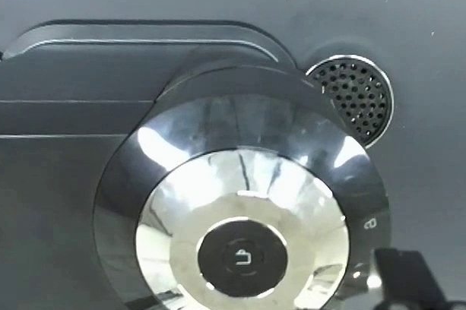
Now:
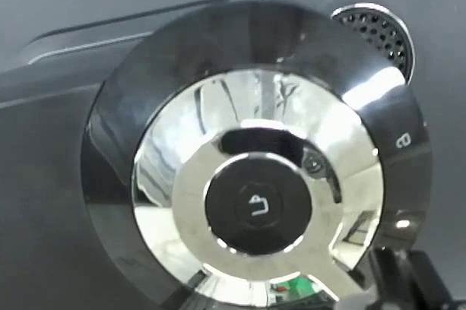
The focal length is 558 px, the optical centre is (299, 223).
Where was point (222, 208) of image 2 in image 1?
[212, 255]
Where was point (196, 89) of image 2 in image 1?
[208, 157]
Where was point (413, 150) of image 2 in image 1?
[376, 231]
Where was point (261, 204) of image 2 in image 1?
[245, 257]
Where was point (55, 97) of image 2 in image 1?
[85, 139]
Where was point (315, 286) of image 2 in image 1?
out of view
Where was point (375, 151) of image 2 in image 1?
[345, 229]
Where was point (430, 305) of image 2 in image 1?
on the gripper
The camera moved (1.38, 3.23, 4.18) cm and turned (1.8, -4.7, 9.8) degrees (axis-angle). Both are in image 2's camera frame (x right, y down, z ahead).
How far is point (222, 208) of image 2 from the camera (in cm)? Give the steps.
Match in image 1: (212, 255)
Lens distortion: small
With the camera's turn undone = (212, 255) rotated by (-1.8, 4.7, -9.8) degrees = (266, 283)
Disparity in y = 283 - 208 = 75 px
Pixels from centre = 283 - 223 = 60 px
Depth = (focal length × move down - pixels from centre × move ahead) / disparity = (558 × 3.23 - 60 × 4.18) / 75 = (1802.34 - 250.8) / 75 = 1551.54 / 75 = 20.7 cm
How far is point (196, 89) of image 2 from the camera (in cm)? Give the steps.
Match in image 1: (208, 157)
Lens distortion: small
With the camera's turn undone = (208, 157) rotated by (-1.8, 4.7, -9.8) degrees = (246, 188)
Disparity in y = 188 - 89 = 99 px
Pixels from centre = 188 - 223 = -35 px
Depth = (focal length × move down - pixels from centre × move ahead) / disparity = (558 × 3.23 - (-35) × 4.18) / 99 = (1802.34 - (-146.3)) / 99 = 1948.64 / 99 = 19.7 cm
